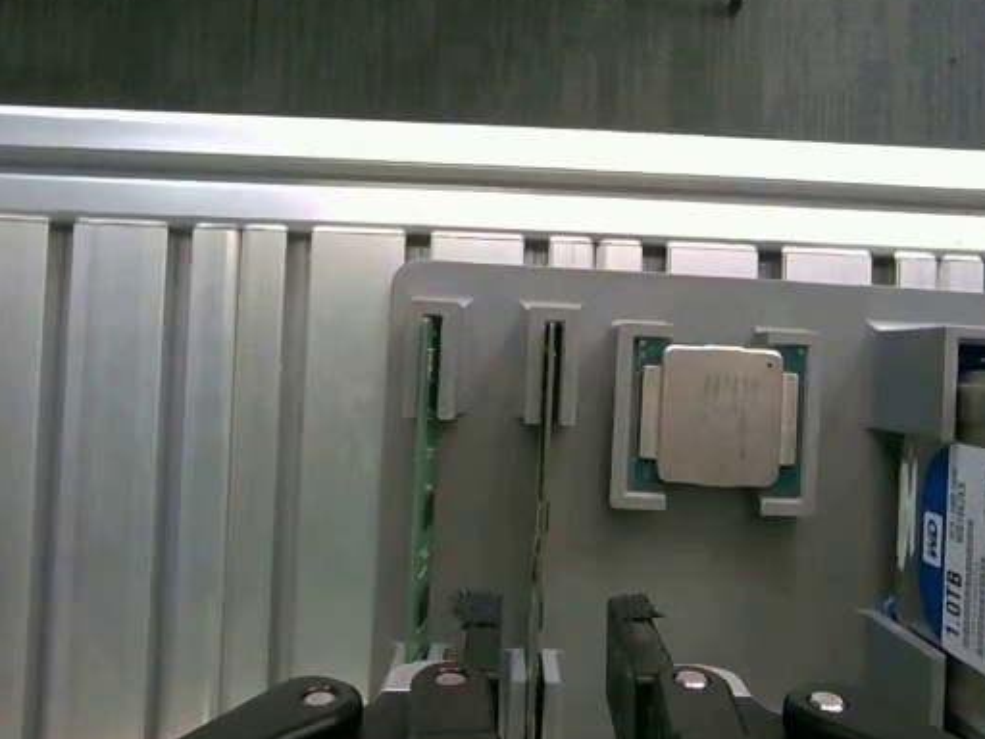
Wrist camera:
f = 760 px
Operator: Please tell me the depth of the square metallic processor as seen from the camera.
Robot: 23.5 cm.
Operator: Can you tell whether the square metallic processor is broader than 2 cm? (Y/N)
Robot: Y.
